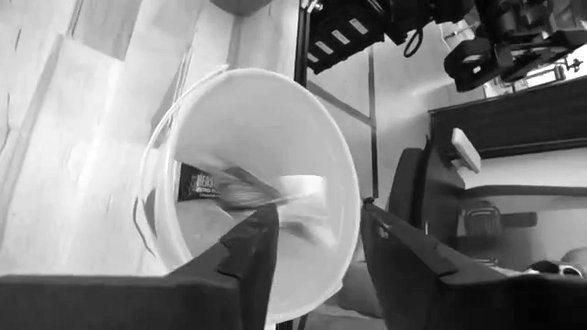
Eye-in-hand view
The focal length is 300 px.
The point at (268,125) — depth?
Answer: 0.7 ft
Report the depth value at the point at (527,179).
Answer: 7.6 ft
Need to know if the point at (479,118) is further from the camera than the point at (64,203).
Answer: Yes
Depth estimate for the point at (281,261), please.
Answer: 0.7 ft
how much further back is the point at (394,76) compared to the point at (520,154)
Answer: 1.2 ft
